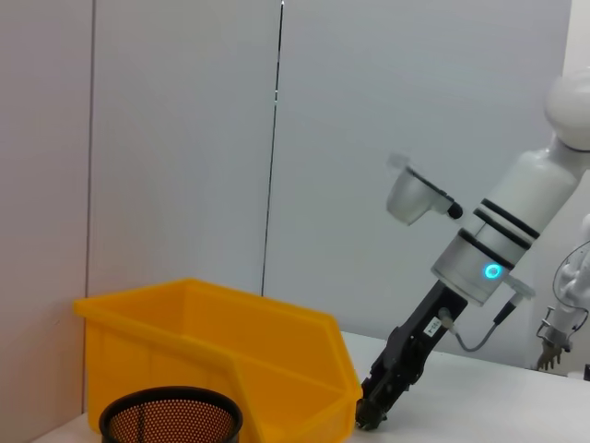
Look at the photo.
depth of the pen holder @ (171,421) = 37 centimetres
distance from camera to the spot at pixel (230,127) = 76 centimetres
dist the pen holder @ (171,421) to the spot at pixel (334,65) = 61 centimetres
the spot at pixel (312,267) distance from the spot at pixel (312,185) = 13 centimetres
camera range to the spot at pixel (312,185) = 87 centimetres
depth to the spot at pixel (149,84) = 58 centimetres
extra camera distance the spot at pixel (464,117) compared to the spot at pixel (289,364) = 26 centimetres
